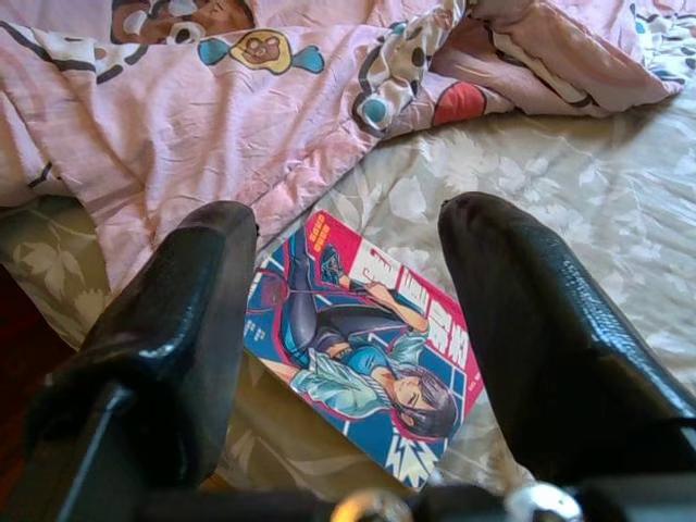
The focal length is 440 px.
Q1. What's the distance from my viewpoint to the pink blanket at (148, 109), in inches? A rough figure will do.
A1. 16in.

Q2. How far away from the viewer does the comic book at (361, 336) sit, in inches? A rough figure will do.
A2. 14in.

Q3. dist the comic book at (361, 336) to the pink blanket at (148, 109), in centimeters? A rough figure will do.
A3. 29cm.

